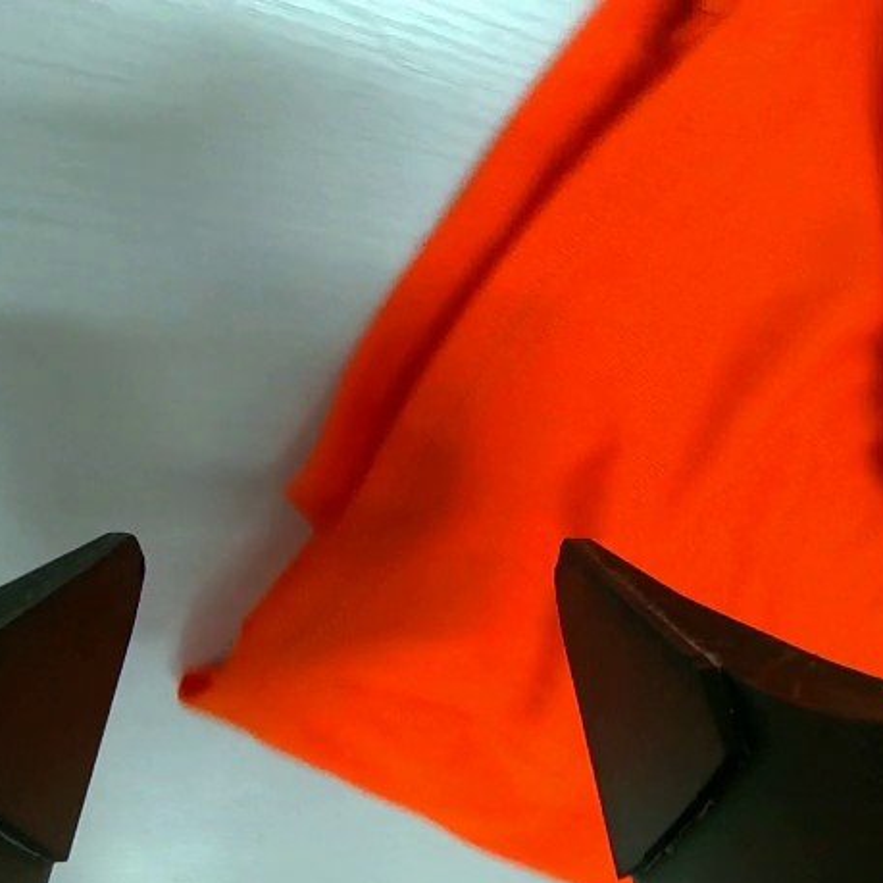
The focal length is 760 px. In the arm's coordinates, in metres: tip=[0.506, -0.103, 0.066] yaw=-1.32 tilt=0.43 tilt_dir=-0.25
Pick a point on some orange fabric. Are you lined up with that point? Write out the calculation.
Orange fabric: at (637, 426)
Going straight down, the gripper lands at: (311, 443)
Offset right in the picture ≈ 0.088 m
Offset up in the picture ≈ -0.002 m
Picture right, in the arm's axes = (cos(yaw), sin(yaw)) = (cos(-1.32), sin(-1.32)) = (0.248, -0.969)
Picture up, in the arm's axes = (-sin(yaw), cos(yaw)) = (0.969, 0.248)
Move = offset right × picture right + offset up × picture up = 0.088 × (0.248, -0.969) + (-0.002) × (0.969, 0.248) = (0.020, -0.086) m
Target = tip + move = (0.506, -0.103) + (0.020, -0.086) = (0.526, -0.189) m
Length of the move = √(0.020² + (-0.086)²) = 0.088 m
Lined up (within 0.02 m)? 0.088 ≥ 0.02, so no
